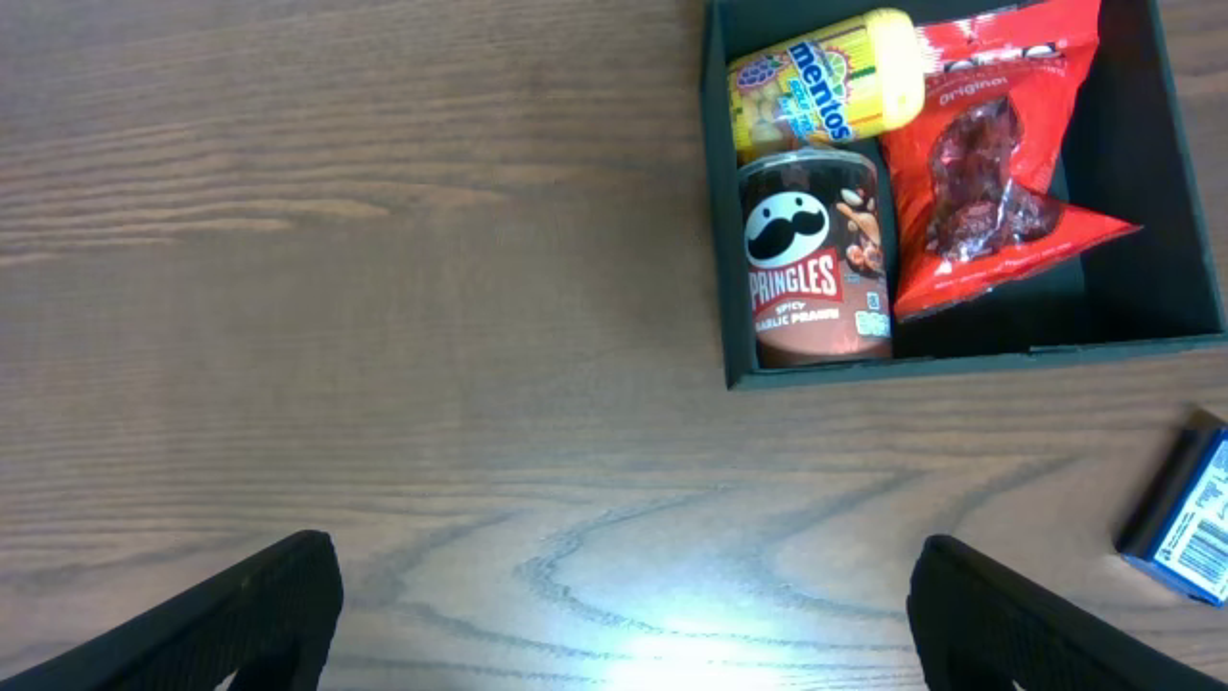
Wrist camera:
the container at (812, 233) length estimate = 4 inches
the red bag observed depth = 12 inches
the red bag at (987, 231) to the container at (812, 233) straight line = 4 inches
